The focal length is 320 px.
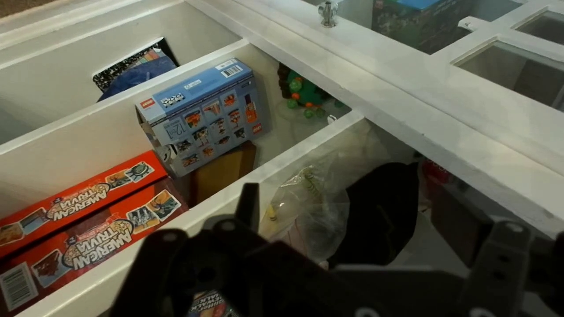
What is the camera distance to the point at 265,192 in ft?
1.243

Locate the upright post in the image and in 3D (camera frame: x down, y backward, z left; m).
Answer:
(396, 119), at (-0.045, -0.364, -0.126)

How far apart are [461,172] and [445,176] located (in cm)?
29.7

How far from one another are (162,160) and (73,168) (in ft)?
0.440

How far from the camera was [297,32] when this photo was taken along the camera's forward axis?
1.664 ft

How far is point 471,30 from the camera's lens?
0.463 m

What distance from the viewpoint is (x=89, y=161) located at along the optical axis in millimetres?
526

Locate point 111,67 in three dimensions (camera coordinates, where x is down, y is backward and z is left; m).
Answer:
(-0.207, -0.725, 0.388)

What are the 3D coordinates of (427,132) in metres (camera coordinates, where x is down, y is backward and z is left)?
(-0.029, -0.343, -0.151)

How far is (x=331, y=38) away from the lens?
0.475 m

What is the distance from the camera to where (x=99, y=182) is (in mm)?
534

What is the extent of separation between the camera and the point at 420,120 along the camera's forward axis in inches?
13.99

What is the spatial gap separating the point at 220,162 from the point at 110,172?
0.199 meters

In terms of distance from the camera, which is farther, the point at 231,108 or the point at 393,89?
the point at 231,108

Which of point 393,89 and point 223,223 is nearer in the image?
point 223,223

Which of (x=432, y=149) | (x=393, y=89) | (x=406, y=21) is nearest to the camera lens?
(x=432, y=149)

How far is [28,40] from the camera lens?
61.9cm

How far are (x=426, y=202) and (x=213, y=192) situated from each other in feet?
1.446
